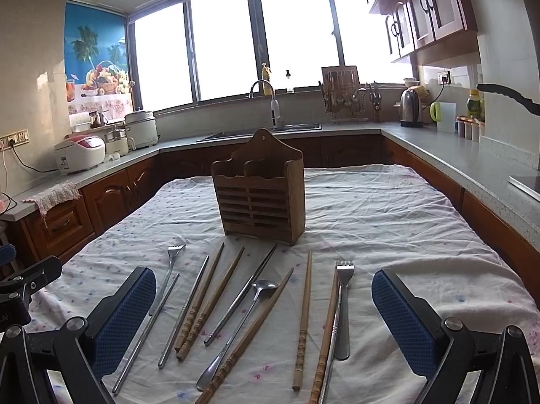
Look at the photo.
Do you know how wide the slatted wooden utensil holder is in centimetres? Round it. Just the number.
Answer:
16
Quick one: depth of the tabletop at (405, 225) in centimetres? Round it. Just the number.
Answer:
42
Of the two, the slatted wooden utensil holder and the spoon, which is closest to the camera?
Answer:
spoon
